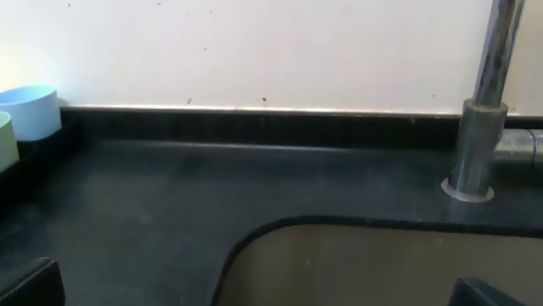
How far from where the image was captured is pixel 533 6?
0.443 m

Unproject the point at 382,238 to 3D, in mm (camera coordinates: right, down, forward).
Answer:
(104, 80, 377)

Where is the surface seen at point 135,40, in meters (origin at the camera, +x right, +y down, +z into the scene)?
(-0.176, -0.145, 0.508)

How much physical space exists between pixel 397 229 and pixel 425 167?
124mm

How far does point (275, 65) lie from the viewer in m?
0.502

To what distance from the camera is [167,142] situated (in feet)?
1.820

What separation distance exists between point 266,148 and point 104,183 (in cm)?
21.1

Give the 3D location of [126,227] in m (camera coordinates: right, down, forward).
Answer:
(-0.149, 0.076, 0.401)

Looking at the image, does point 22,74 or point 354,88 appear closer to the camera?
point 354,88

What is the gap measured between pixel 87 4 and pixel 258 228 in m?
0.359

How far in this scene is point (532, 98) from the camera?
1.600ft

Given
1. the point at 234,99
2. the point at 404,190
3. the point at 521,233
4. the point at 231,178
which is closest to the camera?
the point at 521,233

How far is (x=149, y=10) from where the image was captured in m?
0.489

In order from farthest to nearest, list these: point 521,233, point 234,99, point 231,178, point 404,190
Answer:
point 234,99 → point 231,178 → point 404,190 → point 521,233

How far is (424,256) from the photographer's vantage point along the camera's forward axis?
35.5 centimetres

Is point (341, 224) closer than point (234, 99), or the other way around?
point (341, 224)

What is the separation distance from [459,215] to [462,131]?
82mm

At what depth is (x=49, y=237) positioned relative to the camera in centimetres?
39.1

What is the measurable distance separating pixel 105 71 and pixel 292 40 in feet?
0.847

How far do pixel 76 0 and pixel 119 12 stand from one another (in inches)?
2.32

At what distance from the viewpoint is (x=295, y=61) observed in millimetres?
497

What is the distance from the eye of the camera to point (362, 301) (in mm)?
315

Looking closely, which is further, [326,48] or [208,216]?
[326,48]
